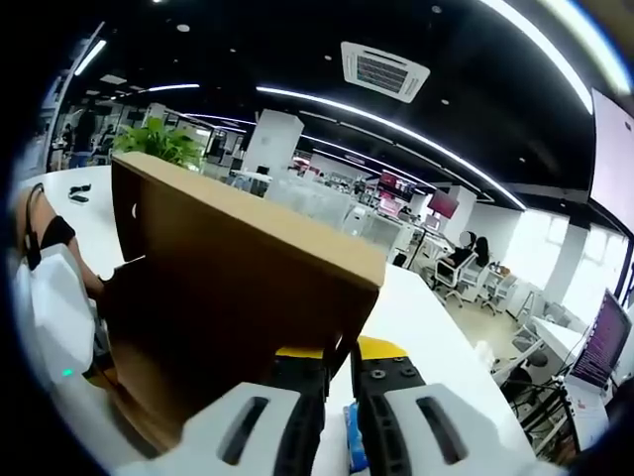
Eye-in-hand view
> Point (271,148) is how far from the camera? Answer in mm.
about 4749 millimetres
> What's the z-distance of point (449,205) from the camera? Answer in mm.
about 3104 millimetres
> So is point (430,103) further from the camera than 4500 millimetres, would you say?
nope
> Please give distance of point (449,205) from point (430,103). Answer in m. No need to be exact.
about 1.70 metres
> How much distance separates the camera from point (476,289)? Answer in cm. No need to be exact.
about 309 centimetres
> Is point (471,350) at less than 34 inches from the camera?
yep
